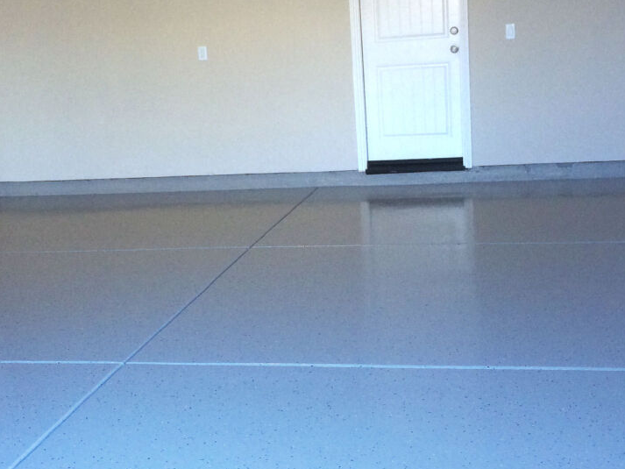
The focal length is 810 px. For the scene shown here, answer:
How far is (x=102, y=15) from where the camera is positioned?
6417 mm

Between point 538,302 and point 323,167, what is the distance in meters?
3.53

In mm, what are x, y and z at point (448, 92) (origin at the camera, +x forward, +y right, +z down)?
(6098, 1025, -1071)

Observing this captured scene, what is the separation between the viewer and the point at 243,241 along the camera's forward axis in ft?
14.7

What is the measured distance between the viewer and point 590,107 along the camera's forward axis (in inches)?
232

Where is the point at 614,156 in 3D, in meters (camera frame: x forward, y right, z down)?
(5.95, 2.23, -0.58)

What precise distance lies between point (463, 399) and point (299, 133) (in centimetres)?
437

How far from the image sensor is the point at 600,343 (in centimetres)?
255

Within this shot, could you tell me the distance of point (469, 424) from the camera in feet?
6.68

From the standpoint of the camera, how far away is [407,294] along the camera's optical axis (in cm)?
321

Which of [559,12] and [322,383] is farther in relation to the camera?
[559,12]

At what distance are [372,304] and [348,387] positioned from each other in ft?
2.71

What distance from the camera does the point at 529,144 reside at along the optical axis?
238 inches

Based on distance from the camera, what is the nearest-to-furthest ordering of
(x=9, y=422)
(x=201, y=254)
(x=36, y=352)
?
(x=9, y=422) < (x=36, y=352) < (x=201, y=254)

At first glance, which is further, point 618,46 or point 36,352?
point 618,46

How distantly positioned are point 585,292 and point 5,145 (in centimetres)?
523

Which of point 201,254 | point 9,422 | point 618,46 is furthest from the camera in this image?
point 618,46

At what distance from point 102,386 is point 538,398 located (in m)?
1.27

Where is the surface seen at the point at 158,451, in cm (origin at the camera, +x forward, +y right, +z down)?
(200, -38, 53)

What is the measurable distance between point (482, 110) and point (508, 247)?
7.70 feet

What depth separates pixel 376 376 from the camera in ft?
7.83

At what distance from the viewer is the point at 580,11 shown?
18.9ft

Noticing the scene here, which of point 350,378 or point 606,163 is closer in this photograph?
point 350,378
